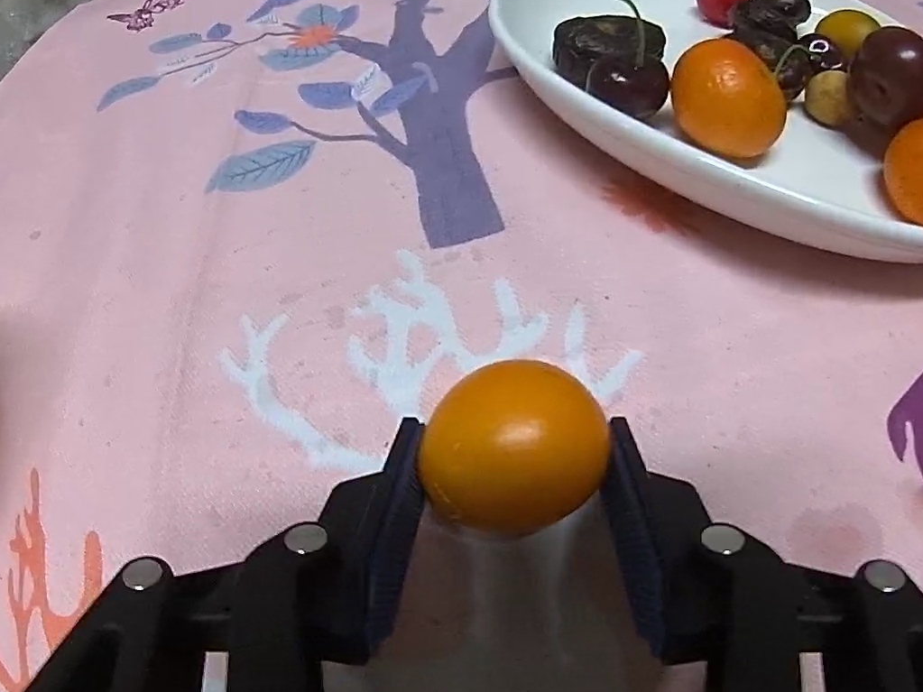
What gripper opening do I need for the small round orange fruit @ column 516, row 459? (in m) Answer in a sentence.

In reality, the small round orange fruit @ column 516, row 459 is 0.035 m wide.

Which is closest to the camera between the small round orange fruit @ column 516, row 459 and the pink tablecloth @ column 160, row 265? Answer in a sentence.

Between the small round orange fruit @ column 516, row 459 and the pink tablecloth @ column 160, row 265, the lens is nearest to the small round orange fruit.

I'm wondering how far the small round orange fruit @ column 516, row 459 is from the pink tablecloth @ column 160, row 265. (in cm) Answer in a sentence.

The distance from the pink tablecloth @ column 160, row 265 to the small round orange fruit @ column 516, row 459 is 13.6 cm.

